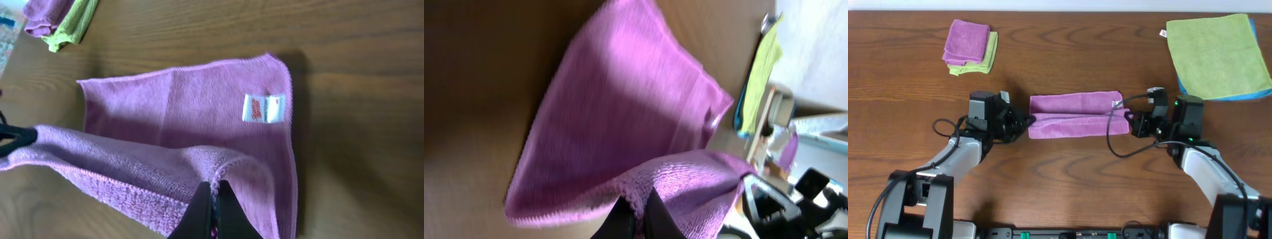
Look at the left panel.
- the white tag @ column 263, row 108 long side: 35 millimetres
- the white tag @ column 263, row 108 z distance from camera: 177 millimetres
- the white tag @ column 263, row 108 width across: 23 millimetres
